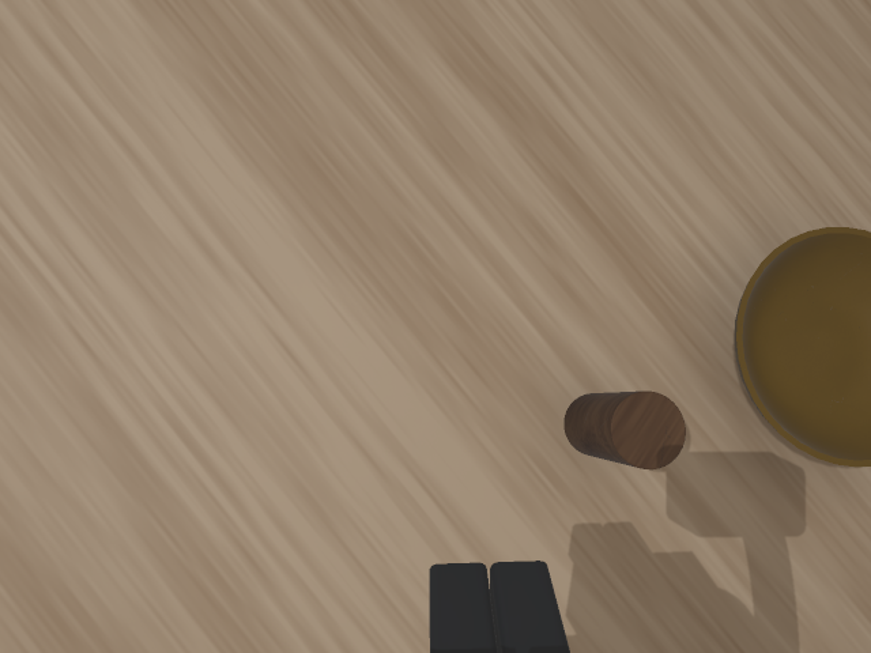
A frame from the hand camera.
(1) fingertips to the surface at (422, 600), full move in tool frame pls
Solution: 15 mm to the left, 118 mm down and 120 mm forward from the fingertips.
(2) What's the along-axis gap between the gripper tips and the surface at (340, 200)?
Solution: 202 mm from the fingertips.
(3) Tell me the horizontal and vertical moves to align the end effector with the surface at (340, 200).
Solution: Adjust 55 mm to the left and 52 mm up.
